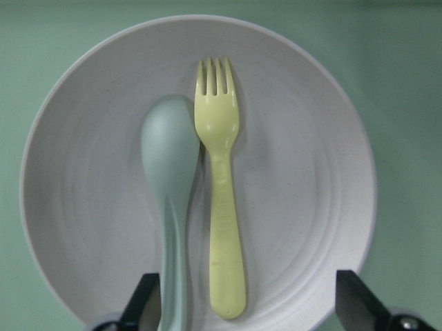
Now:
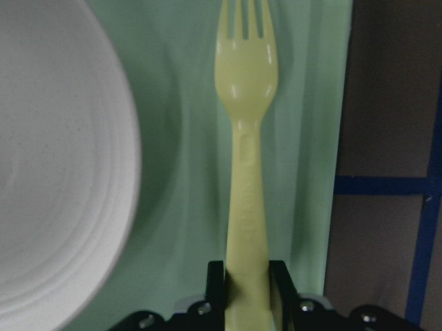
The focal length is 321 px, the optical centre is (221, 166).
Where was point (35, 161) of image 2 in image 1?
[271, 201]
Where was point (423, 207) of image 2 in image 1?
out of view
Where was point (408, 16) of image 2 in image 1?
out of view
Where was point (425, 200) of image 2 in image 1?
out of view
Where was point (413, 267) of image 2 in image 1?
out of view
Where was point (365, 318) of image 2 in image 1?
on the gripper
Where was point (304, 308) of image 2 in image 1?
on the gripper
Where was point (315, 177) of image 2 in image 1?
out of view
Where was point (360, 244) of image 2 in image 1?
out of view
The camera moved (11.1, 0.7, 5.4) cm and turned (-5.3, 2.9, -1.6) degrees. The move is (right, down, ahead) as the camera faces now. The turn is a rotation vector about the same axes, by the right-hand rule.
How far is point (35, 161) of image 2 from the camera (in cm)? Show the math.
Match in image 1: (271, 201)
Lens distortion: small
With the camera's turn undone = (271, 201) rotated by (5.3, -2.9, 1.6) degrees = (254, 172)
Parallax in x = 254 - 35 = 219 px
Pixels from centre = 254 - 221 = 33 px
Depth = (focal length * move right - pixels from centre * move ahead) / parallax = (321 * 11.1 - 33 * 5.4) / 219 = (3563.1 - 178.2) / 219 = 3384.9 / 219 = 15.5 cm
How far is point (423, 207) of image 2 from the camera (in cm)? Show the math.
Match in image 1: out of view, so can't triangulate
Depth by eye ~ 17.0 cm
